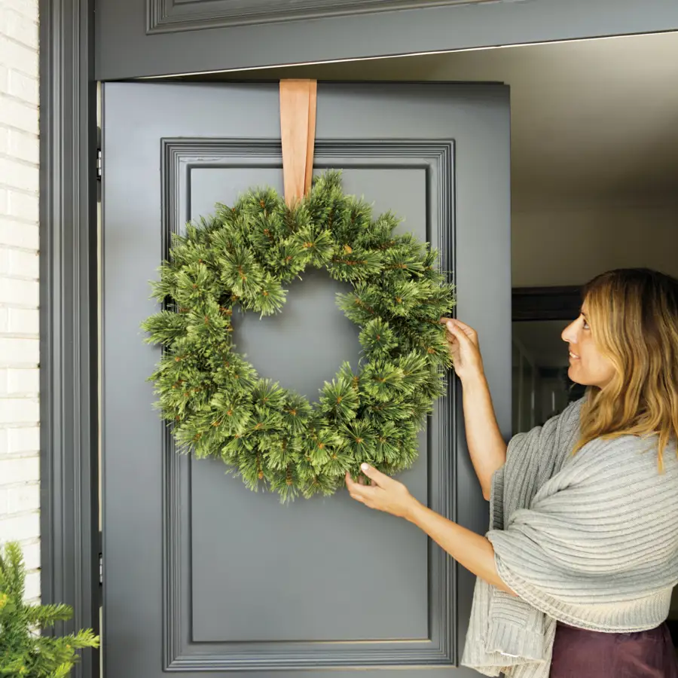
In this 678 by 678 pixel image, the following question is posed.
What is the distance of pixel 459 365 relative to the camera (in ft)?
5.08

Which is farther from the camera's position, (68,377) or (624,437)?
(68,377)

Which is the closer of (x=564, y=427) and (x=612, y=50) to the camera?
(x=564, y=427)

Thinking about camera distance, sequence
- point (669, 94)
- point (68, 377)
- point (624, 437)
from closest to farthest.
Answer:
point (624, 437)
point (68, 377)
point (669, 94)

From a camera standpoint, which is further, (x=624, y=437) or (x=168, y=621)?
(x=168, y=621)

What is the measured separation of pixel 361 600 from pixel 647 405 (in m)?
0.77

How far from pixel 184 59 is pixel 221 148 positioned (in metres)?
0.20

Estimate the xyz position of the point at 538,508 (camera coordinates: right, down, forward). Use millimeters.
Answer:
(389, 330, 1321)

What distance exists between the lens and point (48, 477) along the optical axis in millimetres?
1531

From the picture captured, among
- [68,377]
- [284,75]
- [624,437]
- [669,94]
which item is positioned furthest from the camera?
[669,94]

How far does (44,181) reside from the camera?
1.53 m

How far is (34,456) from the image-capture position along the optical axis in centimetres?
152

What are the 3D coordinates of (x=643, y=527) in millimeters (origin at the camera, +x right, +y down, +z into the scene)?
(569, 352, 1264)

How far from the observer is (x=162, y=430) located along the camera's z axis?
1588 millimetres

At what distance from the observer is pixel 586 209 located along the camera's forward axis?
14.5ft

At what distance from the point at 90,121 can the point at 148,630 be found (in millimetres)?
1194

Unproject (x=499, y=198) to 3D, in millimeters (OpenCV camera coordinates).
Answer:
(375, -330, 1587)

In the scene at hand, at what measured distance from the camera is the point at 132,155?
1.59 m

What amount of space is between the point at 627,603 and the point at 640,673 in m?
0.16

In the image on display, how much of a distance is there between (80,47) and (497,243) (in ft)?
3.48

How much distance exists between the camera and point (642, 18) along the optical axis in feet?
4.37

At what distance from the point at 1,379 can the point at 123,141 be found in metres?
0.61

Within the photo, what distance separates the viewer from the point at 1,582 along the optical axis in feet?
3.64
